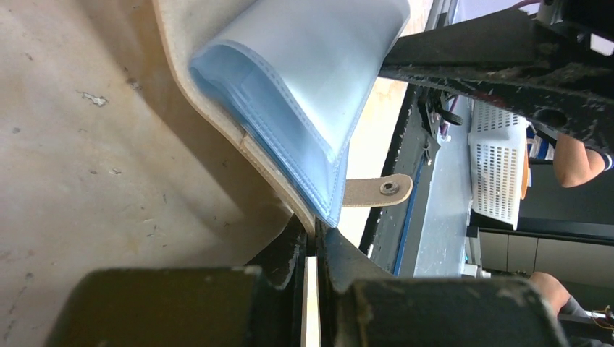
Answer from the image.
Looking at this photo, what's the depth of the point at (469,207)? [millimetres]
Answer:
791 millimetres.
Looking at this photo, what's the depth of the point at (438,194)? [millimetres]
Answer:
441 millimetres.
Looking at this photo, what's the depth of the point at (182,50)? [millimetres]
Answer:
84 millimetres.
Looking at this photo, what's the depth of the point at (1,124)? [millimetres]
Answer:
64 millimetres.
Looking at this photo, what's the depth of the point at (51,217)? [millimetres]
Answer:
71 millimetres.
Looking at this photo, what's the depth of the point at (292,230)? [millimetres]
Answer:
111 millimetres.
